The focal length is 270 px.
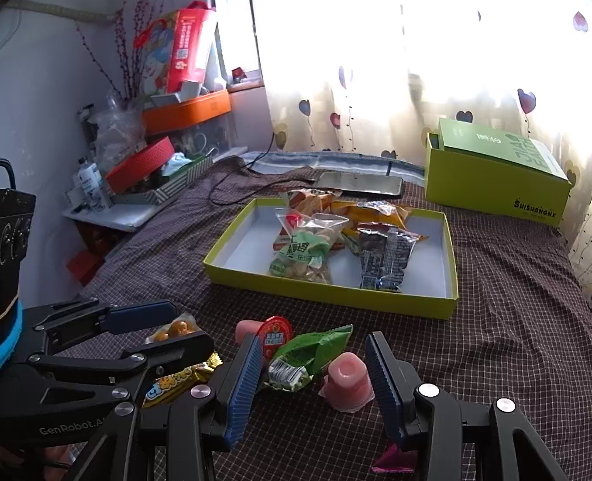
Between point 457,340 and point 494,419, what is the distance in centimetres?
18.4

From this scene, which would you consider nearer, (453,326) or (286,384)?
(286,384)

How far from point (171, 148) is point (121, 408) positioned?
72.1 cm

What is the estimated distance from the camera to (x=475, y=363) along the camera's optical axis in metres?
0.18

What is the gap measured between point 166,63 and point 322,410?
2.881ft

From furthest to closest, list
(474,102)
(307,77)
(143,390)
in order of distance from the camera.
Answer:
(307,77) > (474,102) > (143,390)

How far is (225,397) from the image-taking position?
0.232 ft

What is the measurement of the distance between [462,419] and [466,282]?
0.25 m

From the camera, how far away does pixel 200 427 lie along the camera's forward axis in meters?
0.06

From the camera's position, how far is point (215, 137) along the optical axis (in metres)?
0.80

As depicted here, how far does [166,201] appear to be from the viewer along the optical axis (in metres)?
0.61

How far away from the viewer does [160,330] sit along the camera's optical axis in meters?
0.26

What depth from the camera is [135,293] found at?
0.33 metres

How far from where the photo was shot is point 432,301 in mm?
220

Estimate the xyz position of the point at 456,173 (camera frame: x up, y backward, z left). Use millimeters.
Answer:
(112, -362, -250)

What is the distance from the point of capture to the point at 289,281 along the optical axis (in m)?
0.26

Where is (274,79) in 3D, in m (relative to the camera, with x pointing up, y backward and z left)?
(0.405, -0.586, 0.058)

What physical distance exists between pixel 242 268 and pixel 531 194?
46.7 centimetres

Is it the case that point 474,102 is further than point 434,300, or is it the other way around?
point 474,102

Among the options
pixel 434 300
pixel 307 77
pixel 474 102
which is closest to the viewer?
pixel 434 300

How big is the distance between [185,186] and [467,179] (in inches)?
24.93

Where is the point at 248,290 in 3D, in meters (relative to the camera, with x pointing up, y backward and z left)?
(-0.057, -0.304, 0.056)

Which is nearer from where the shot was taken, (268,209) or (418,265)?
(418,265)
